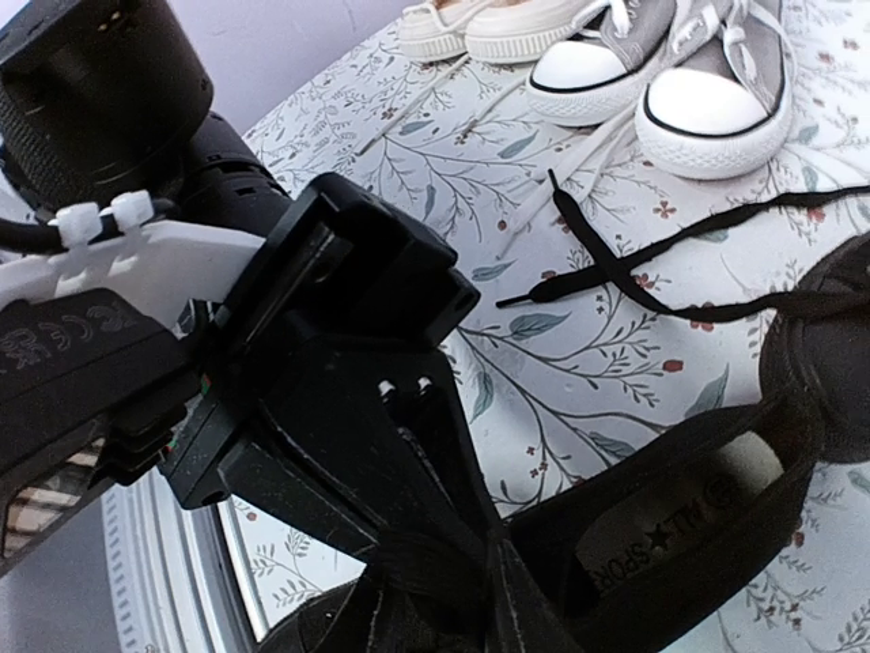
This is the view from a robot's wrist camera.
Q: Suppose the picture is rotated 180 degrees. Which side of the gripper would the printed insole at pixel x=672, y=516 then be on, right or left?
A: left
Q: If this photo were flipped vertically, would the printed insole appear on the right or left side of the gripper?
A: right
